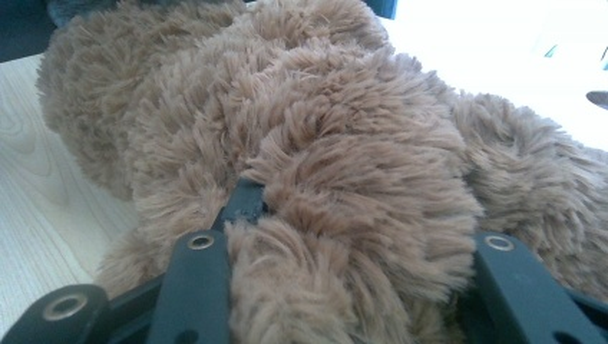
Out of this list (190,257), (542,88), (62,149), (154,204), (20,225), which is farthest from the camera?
(542,88)

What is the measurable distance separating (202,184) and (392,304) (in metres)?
0.063

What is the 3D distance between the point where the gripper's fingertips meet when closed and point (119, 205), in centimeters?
15.5

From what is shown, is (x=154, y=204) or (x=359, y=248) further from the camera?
(x=154, y=204)

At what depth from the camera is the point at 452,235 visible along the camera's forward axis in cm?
7.0

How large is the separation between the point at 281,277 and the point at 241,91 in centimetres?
6.0

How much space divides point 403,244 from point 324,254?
0.057 ft

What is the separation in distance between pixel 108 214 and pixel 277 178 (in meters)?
0.163

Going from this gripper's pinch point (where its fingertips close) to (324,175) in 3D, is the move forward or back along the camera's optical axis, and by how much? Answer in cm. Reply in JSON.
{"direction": "back", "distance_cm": 3.3}

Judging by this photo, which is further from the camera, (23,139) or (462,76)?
(462,76)

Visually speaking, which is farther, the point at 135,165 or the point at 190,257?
the point at 135,165

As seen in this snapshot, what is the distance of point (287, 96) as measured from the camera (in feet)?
0.299

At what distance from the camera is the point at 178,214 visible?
0.304 ft

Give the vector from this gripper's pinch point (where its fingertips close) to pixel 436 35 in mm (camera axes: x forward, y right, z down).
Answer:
(337, 184, -205)

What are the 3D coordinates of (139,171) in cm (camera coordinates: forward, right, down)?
(10.5, -5.5, 0.0)

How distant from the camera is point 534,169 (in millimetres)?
90

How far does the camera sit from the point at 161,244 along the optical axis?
9.2 centimetres

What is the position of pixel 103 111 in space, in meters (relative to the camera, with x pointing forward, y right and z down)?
(0.142, -0.091, -0.028)

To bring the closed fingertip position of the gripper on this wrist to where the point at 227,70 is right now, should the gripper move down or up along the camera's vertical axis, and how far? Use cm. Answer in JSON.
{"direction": "up", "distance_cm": 4.1}

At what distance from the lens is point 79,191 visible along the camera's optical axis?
0.682 feet

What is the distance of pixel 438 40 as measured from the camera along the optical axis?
1.421ft

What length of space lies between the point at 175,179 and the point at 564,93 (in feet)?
1.291

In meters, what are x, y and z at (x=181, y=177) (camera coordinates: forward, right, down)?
(0.098, -0.038, 0.002)

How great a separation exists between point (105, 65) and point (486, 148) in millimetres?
164

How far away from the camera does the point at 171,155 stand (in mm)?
102

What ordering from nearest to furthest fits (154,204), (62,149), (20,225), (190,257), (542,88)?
1. (190,257)
2. (154,204)
3. (20,225)
4. (62,149)
5. (542,88)

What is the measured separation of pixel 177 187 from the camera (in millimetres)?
97
